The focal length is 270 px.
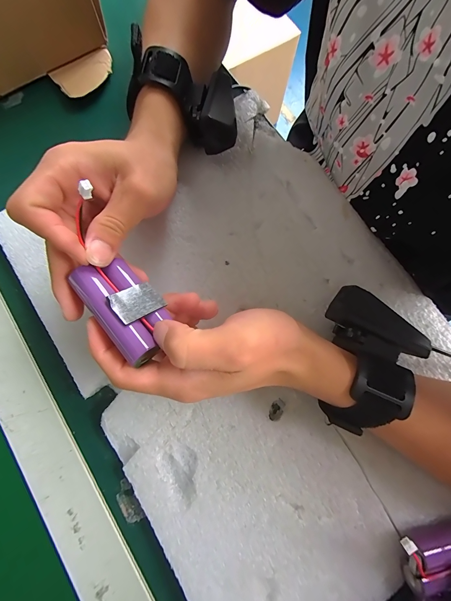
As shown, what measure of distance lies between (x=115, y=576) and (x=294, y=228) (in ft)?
0.98

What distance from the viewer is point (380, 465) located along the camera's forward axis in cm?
19.7

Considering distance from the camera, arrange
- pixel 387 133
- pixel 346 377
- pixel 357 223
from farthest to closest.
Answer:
pixel 357 223, pixel 387 133, pixel 346 377

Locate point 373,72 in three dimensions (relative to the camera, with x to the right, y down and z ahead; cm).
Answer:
(10.5, -16.2, 19.0)

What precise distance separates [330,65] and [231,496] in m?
0.33

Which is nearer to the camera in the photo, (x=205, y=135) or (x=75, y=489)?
(x=75, y=489)

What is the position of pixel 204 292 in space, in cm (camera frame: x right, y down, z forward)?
(-1.8, -0.7, 22.6)

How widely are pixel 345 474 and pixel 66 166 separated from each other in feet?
0.88

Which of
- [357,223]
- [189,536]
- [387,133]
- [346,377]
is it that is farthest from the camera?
[357,223]

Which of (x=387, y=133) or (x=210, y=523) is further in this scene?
(x=387, y=133)

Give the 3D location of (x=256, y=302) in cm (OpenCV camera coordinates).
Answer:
(2.6, 0.2, 22.6)

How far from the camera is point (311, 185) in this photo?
0.824 ft

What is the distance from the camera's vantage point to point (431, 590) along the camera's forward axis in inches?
6.67

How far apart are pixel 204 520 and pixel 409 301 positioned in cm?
23.4

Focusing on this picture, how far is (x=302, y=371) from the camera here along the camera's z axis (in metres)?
0.16

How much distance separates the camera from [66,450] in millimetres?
202

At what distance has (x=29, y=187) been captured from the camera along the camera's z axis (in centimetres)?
13.7

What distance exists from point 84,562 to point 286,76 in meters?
1.31

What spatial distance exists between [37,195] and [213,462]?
0.20 meters

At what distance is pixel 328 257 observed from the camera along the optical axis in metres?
0.24

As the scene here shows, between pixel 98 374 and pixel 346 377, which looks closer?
pixel 346 377

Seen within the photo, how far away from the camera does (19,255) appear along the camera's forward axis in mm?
223

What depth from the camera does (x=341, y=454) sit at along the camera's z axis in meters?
0.20
